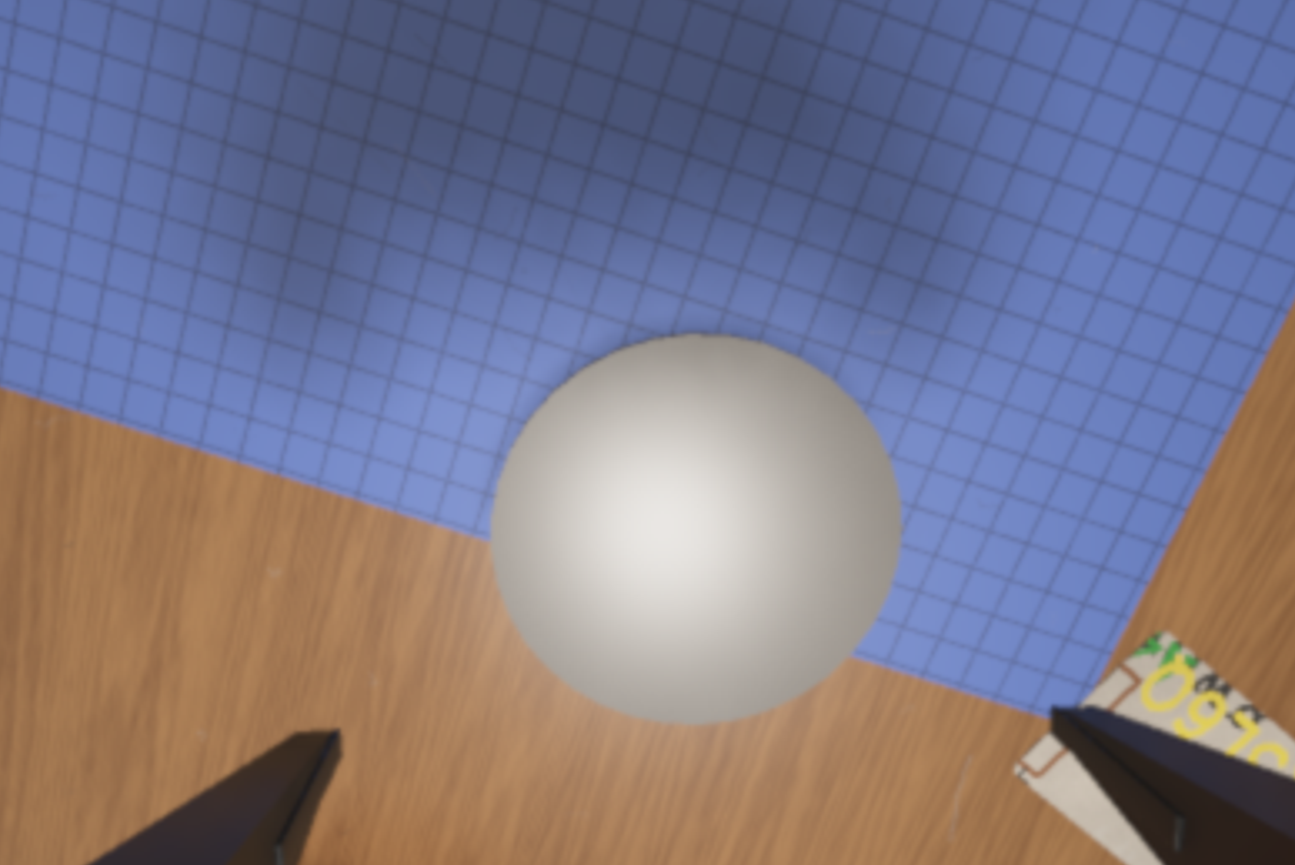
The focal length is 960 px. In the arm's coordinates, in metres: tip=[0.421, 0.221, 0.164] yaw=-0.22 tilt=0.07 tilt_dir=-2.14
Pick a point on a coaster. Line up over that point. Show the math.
Coaster: pixel (695, 529)
Spot straight below the gripper: (651, 523)
Offset right in the picture ≈ 0.011 m
Offset up in the picture ≈ -0.002 m
Picture right, in the arm's axes = (cos(yaw), sin(yaw)) = (cos(-0.22), sin(-0.22)) = (0.976, -0.218)
Picture up, in the arm's axes = (-sin(yaw), cos(yaw)) = (0.218, 0.976)
Move = offset right × picture right + offset up × picture up = 0.011 × (0.976, -0.218) + (-0.002) × (0.218, 0.976) = (0.010, -0.004) m
New position = tip + move = (0.421, 0.221) + (0.010, -0.004) = (0.431, 0.217) m
Length of the move = √(0.010² + (-0.004)²) = 0.011 m
Already lined up (within 0.02 m)? 0.011 < 0.02, so yes
